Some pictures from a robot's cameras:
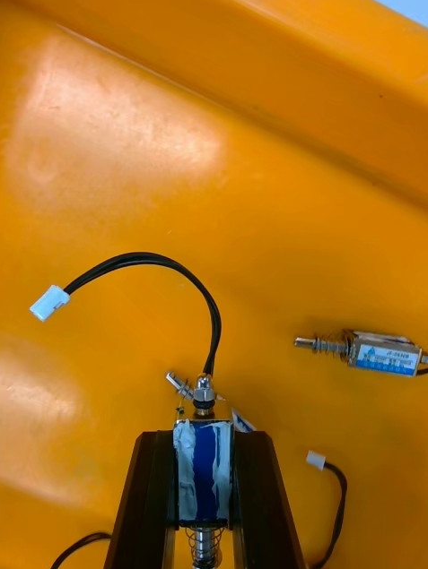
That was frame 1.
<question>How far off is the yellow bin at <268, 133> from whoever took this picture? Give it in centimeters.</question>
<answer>~15.0cm</answer>
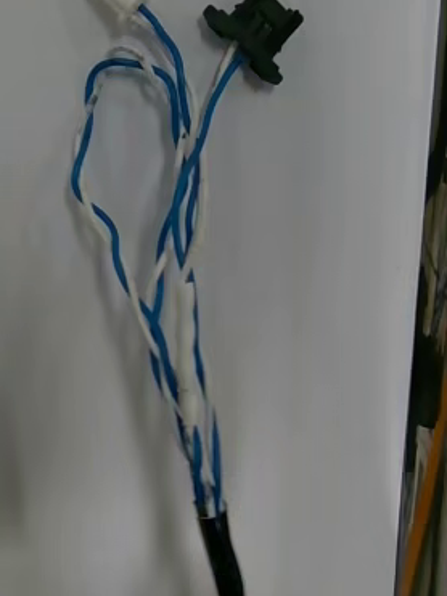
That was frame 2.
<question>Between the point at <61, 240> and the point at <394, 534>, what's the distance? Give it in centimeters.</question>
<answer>~9.0cm</answer>
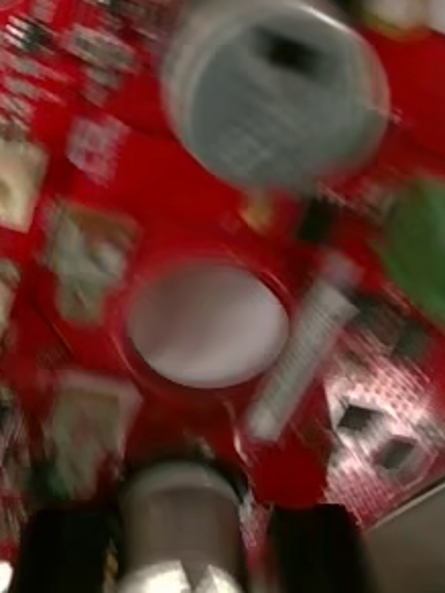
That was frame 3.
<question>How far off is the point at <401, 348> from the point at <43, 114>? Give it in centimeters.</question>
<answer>~5.2cm</answer>
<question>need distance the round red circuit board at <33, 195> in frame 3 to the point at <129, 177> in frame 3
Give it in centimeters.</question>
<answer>~1.1cm</answer>
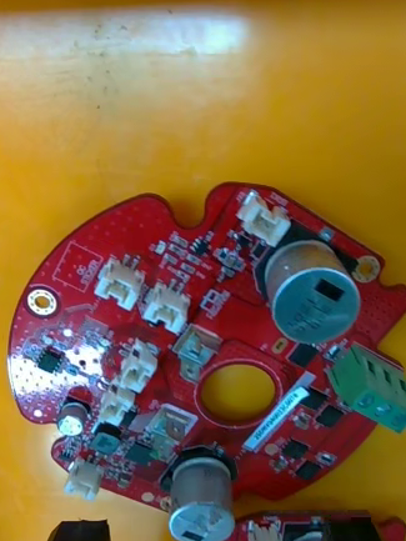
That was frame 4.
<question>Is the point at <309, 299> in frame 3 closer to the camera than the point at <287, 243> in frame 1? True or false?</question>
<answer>true</answer>
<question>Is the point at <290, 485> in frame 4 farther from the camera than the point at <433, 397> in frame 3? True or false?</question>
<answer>true</answer>
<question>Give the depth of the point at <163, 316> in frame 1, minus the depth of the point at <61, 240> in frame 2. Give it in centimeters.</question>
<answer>6.3cm</answer>
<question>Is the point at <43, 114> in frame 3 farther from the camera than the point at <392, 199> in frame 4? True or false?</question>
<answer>false</answer>
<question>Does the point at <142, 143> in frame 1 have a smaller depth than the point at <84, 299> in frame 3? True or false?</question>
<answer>false</answer>
